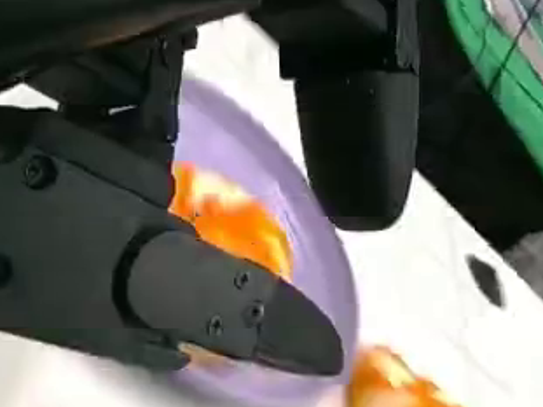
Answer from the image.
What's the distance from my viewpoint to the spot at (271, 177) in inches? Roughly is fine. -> Approximately 17 in.
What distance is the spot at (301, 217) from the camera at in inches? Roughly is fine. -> Approximately 17 in.
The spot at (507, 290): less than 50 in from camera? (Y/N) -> Y.
